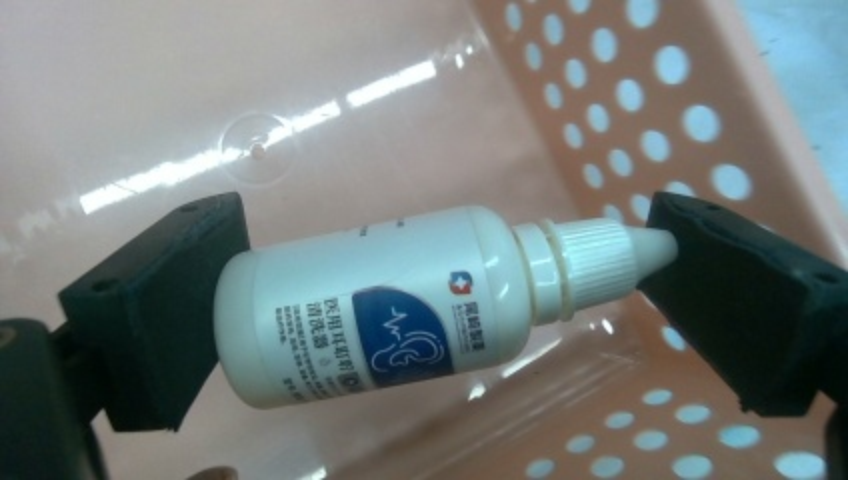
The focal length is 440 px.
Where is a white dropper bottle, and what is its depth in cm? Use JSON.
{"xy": [399, 303], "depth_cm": 7.1}
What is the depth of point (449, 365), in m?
0.075
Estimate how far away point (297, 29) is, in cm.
15.8
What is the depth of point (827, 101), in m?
0.182
